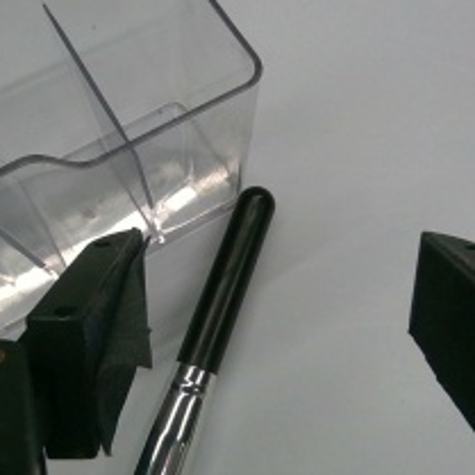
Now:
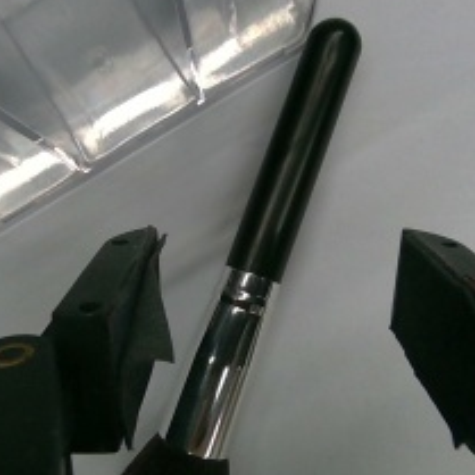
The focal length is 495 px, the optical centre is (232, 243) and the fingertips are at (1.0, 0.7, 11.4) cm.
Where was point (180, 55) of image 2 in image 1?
[144, 204]
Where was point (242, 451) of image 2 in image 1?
out of view
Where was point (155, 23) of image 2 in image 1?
[125, 177]
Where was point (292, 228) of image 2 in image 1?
[225, 335]
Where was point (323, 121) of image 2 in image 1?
[248, 256]
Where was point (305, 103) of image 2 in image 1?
[235, 243]
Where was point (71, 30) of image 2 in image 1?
[67, 187]
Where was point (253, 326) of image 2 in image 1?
[197, 407]
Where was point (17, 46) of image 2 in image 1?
[27, 195]
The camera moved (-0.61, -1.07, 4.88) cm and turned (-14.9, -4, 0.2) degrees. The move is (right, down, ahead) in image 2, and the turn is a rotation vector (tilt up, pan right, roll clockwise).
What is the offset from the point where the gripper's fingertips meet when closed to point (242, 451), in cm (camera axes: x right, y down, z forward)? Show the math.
Same point in image 1: out of view, so can't triangulate
Depth ≈ 14.3 cm
Right of the camera = (x - centre x) · depth / focal length = (242 - 232) · 14.3 / 495 = 0.3 cm
Down from the camera = (y - centre y) · depth / focal length = (451 - 243) · 14.3 / 495 = 6.0 cm
Offset = (right, down, depth) - fingertips = (0.3, 6.0, 14.3) - (1.0, 0.7, 11.4) = (-0.7, 5.3, 2.9) cm
Between the fingers? no
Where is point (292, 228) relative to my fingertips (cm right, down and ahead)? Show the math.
Same point in image 1: (225, 335)
Lens distortion: small
Without the rotation = (225, 335) rotated by (14.9, 4, -0.2) degrees = (260, 205)
Parallax in x = 260 - 292 = -32 px
Pixels from centre = 260 - 232 = 28 px
Depth = (focal length · move right - pixels from centre · move ahead) / parallax = (495 · (-0.61) - 28 · 4.88) / (-32) = (-301.95 - 136.64) / (-32) = -438.59 / (-32) = 13.7 cm
Right of the camera = (x - centre x) · depth / focal length = (292 - 232) · 13.7 / 495 = 1.7 cm
Down from the camera = (y - centre y) · depth / focal length = (228 - 243) · 13.7 / 495 = -0.4 cm
Offset = (right, down, depth) - fingertips = (1.7, -0.4, 13.7) - (1.0, 0.7, 11.4) = (0.7, -1.1, 2.3) cm
Between the fingers? no
